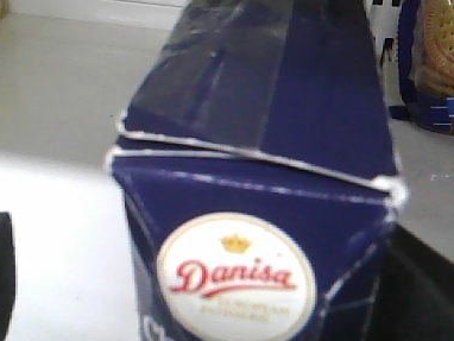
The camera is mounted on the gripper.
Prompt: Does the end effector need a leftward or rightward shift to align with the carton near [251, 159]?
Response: For the carton near [251, 159], it's right.

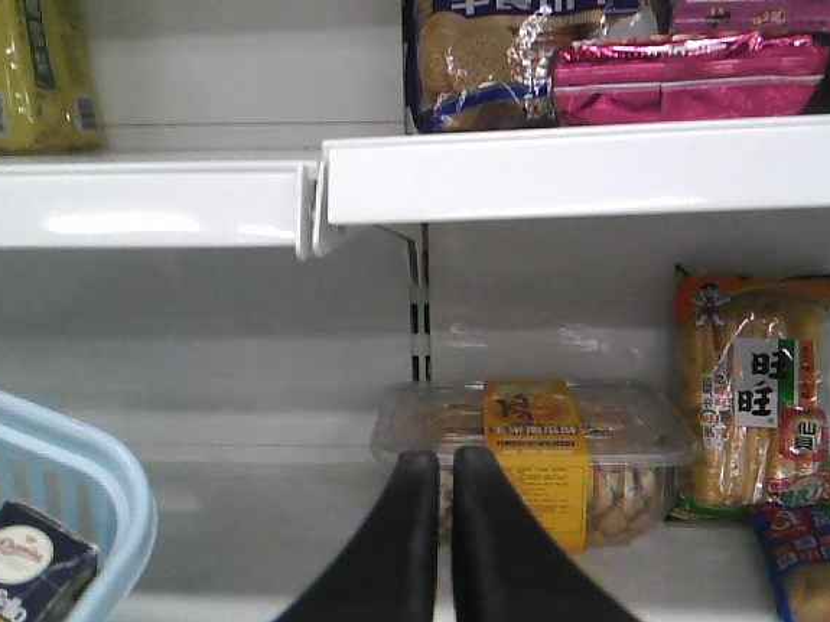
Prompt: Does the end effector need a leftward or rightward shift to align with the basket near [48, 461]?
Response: For the basket near [48, 461], it's left.

